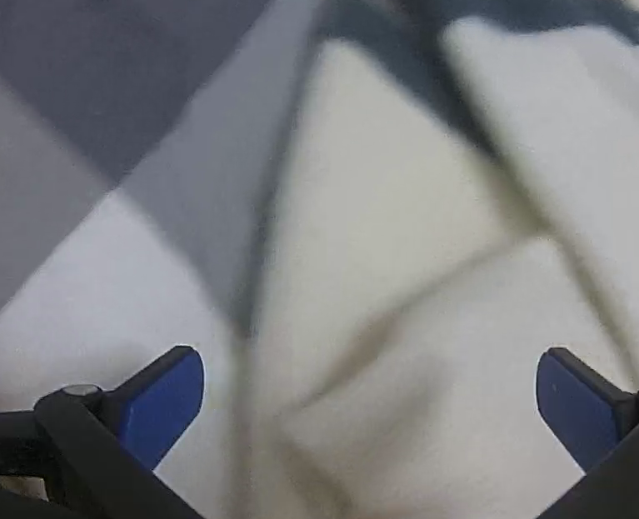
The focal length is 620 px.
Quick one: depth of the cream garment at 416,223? 239 millimeters.
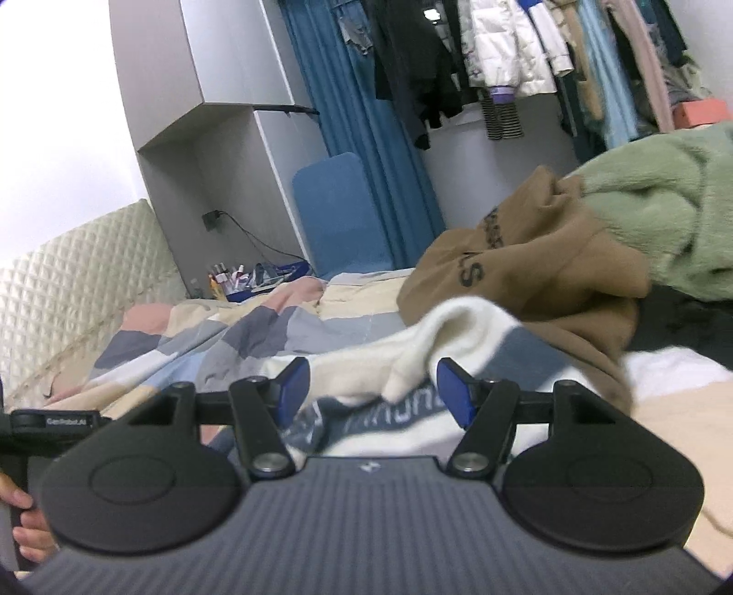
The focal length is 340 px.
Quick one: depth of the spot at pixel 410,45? 1072 millimeters.
